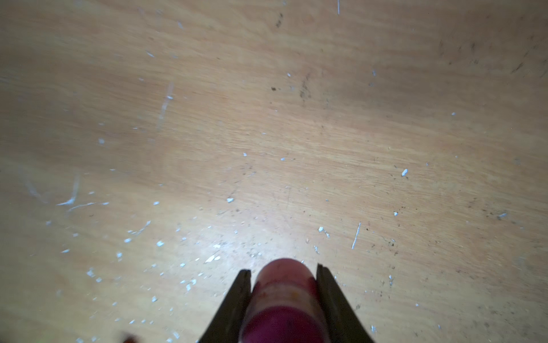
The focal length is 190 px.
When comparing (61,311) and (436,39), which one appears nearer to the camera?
(436,39)

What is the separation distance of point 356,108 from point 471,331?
0.28 meters

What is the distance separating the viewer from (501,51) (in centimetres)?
19.0

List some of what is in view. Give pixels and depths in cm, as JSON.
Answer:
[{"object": "darker lid", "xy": [281, 323], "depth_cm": 6.2}]

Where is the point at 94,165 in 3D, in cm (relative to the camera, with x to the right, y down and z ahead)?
(-24.7, -0.5, 25.8)

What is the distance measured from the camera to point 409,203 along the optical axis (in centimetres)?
21.5

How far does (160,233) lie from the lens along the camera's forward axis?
0.26m

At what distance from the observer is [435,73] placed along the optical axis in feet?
0.65

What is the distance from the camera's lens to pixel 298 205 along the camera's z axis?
0.753 feet

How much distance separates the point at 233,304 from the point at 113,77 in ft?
0.98

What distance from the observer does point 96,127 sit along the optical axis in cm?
25.2

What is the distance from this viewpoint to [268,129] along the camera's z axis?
0.736 ft

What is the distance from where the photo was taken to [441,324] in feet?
0.74

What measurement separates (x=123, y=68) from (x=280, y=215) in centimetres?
26.0

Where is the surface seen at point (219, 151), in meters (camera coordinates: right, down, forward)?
(-0.071, -0.021, 0.234)

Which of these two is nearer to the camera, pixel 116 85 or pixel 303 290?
pixel 303 290

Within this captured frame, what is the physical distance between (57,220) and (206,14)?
33.7cm

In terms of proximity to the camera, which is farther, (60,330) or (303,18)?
(60,330)
